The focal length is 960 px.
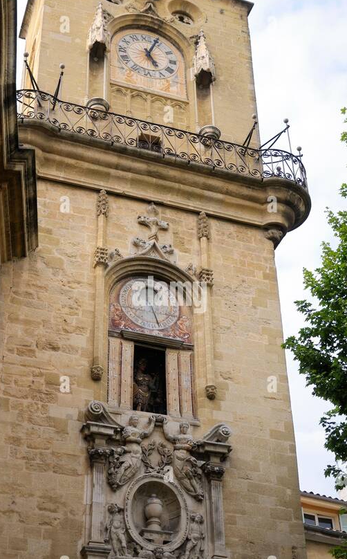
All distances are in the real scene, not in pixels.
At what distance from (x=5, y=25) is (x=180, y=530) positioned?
7.86 m

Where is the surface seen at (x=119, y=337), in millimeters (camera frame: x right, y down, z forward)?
(-942, 1002, 16592)

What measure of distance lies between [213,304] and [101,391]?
304 centimetres

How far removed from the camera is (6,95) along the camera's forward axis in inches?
552

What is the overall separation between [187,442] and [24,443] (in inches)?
105

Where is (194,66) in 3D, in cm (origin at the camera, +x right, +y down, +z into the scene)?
(48, -488, 2229)

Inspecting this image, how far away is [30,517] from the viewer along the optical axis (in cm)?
1380

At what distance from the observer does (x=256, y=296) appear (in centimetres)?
1804

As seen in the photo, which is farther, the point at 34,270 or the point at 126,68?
the point at 126,68

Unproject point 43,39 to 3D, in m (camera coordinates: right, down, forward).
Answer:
(-2.82, -5.20, 21.10)

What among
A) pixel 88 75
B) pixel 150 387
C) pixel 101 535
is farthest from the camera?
pixel 88 75

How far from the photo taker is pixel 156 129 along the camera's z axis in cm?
2023

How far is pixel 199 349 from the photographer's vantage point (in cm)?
1687

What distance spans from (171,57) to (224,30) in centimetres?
193

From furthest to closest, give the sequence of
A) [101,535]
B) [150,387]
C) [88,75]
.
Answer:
[88,75] > [150,387] > [101,535]

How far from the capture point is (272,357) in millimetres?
17287

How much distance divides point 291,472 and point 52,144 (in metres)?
7.47

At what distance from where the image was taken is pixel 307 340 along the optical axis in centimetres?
1472

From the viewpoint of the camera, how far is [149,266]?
1766 centimetres

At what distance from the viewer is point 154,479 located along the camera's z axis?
14.9m

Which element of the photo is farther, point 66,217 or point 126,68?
point 126,68

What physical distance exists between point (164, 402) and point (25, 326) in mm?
2740
